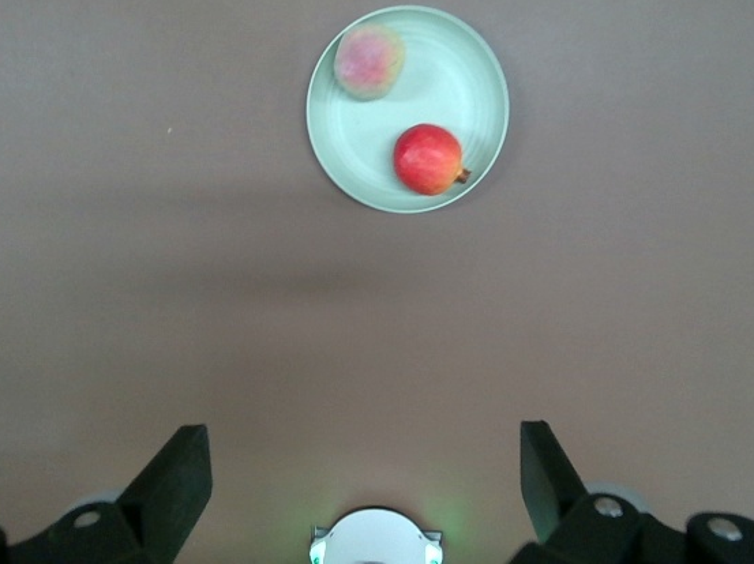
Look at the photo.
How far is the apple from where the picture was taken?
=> ~54.8 centimeters.
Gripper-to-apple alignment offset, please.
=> Right 4.3 centimeters and up 9.8 centimeters.
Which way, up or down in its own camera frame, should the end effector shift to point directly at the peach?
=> Up.
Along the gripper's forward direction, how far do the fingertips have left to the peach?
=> ~38.9 centimeters.
